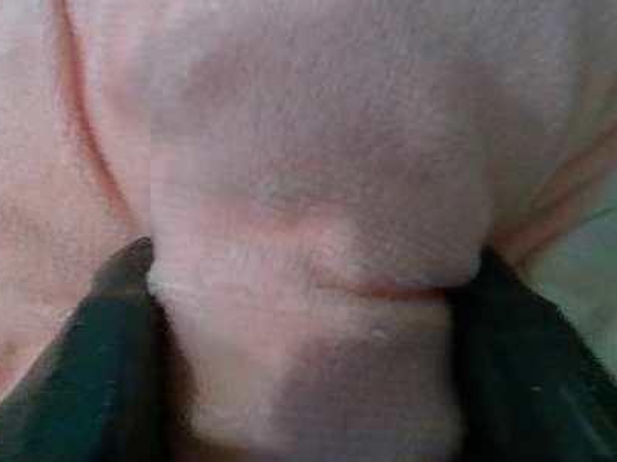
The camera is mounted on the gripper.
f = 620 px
Of the two, the spot at pixel (599, 125) and the spot at pixel (567, 392), which one is farther back? The spot at pixel (599, 125) is the farther one.
Distance of the spot at pixel (522, 135) from the lens? Roughly 76 mm from the viewpoint.
Can you tell how far the spot at pixel (129, 145) is from the camera? I'd estimate 87 mm.
How far off is the spot at pixel (478, 183) from whoever took this picture? The camera is 72 mm from the spot at pixel (478, 183).
Find the depth of the spot at pixel (135, 91). I'd say 80 mm.
Find the distance between the spot at pixel (155, 188) and the camera. The depth is 78 mm.
